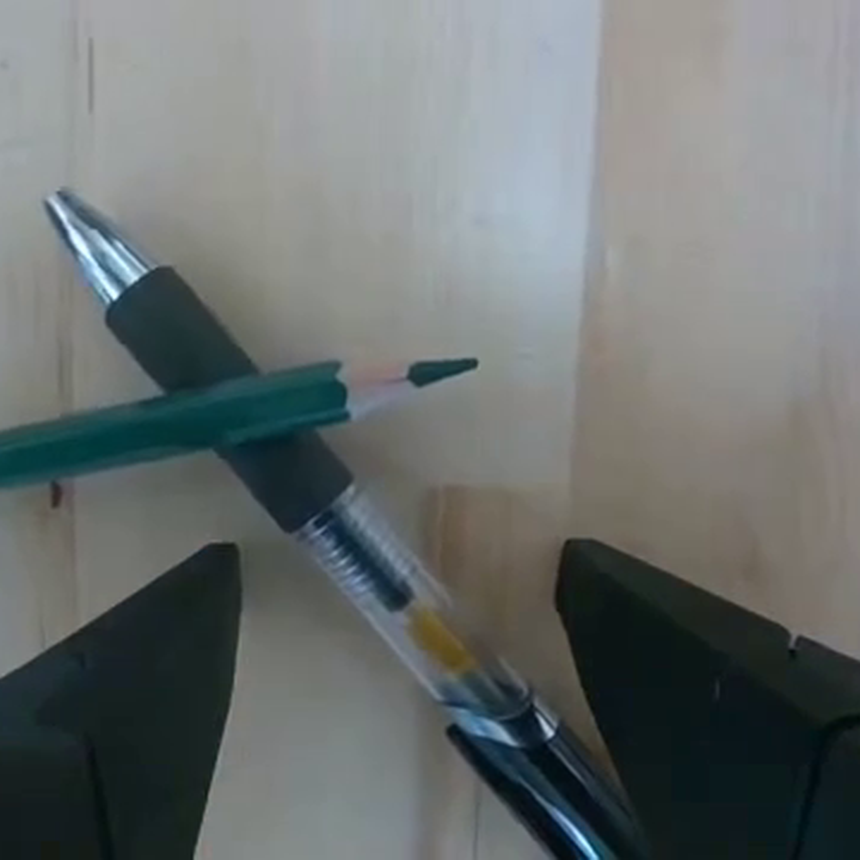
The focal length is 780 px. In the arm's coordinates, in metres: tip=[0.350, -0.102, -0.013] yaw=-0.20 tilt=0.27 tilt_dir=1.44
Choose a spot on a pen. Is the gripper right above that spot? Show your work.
Pen: at (283, 481)
Going straight down, the gripper lands at: (403, 564)
Error right in the picture ≈ -0.017 m
Error up in the picture ≈ 0.013 m
Picture right, in the arm's axes = (cos(yaw), sin(yaw)) = (cos(-0.20), sin(-0.20)) = (0.980, -0.199)
Picture up, in the arm's axes = (-sin(yaw), cos(yaw)) = (0.199, 0.980)
Move = error right × picture right + error up × picture up = -0.017 × (0.980, -0.199) + 0.013 × (0.199, 0.980) = (-0.014, 0.016) m
New position = tip + move = (0.350, -0.102) + (-0.014, 0.016) = (0.336, -0.086) m
Length of the move = √((-0.014)² + 0.016²) = 0.021 m
Lined up (within 0.02 m)? 0.021 ≥ 0.02, so no
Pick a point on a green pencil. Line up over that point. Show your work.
Green pencil: at (20, 455)
Going straight down, the gripper lands at: (403, 564)
Error right in the picture ≈ -0.051 m
Error up in the picture ≈ 0.016 m
Picture right, in the arm's axes = (cos(yaw), sin(yaw)) = (cos(-0.20), sin(-0.20)) = (0.980, -0.199)
Picture up, in the arm's axes = (-sin(yaw), cos(yaw)) = (0.199, 0.980)
Move = error right × picture right + error up × picture up = -0.051 × (0.980, -0.199) + 0.016 × (0.199, 0.980) = (-0.047, 0.026) m
New position = tip + move = (0.350, -0.102) + (-0.047, 0.026) = (0.303, -0.076) m
Length of the move = √((-0.047)² + 0.026²) = 0.054 m
Lined up already (within 0.02 m)? 0.054 ≥ 0.02, so no
